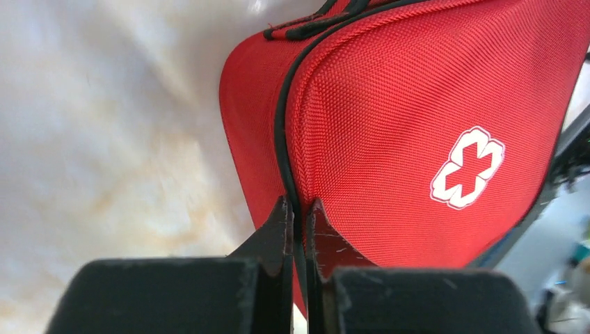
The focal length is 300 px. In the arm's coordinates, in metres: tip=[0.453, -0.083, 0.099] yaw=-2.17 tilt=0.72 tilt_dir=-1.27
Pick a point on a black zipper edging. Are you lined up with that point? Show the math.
Black zipper edging: pixel (281, 152)
Going straight down, the gripper lands at: (245, 161)
Offset right in the image ≈ -0.015 m (measured in the arm's xy plane; from this camera angle, the point appears right of the landing spot)
Offset up in the image ≈ 0.032 m
Image right, in the arm's axes = (cos(yaw), sin(yaw)) = (cos(-2.17), sin(-2.17)) = (-0.564, -0.826)
Image up, in the arm's axes = (-sin(yaw), cos(yaw)) = (0.826, -0.564)
Move = offset right * image right + offset up * image up = -0.015 * (-0.564, -0.826) + 0.032 * (0.826, -0.564) = (0.035, -0.006) m
Target = tip + move = (0.453, -0.083) + (0.035, -0.006) = (0.488, -0.089) m
Length of the move = sqrt(0.035^2 + (-0.006)^2) = 0.036 m
Lined up (within 0.02 m)? 0.036 >= 0.02, so no
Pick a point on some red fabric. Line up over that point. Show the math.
Red fabric: pixel (443, 67)
Going straight down, the gripper lands at: (245, 161)
Offset right in the image ≈ 0.074 m
Offset up in the image ≈ 0.065 m
Image right, in the arm's axes = (cos(yaw), sin(yaw)) = (cos(-2.17), sin(-2.17)) = (-0.564, -0.826)
Image up, in the arm's axes = (-sin(yaw), cos(yaw)) = (0.826, -0.564)
Move = offset right * image right + offset up * image up = 0.074 * (-0.564, -0.826) + 0.065 * (0.826, -0.564) = (0.012, -0.098) m
Target = tip + move = (0.453, -0.083) + (0.012, -0.098) = (0.465, -0.181) m
Length of the move = sqrt(0.012^2 + (-0.098)^2) = 0.099 m
Lined up to begin with (within 0.02 m)? 0.099 >= 0.02, so no
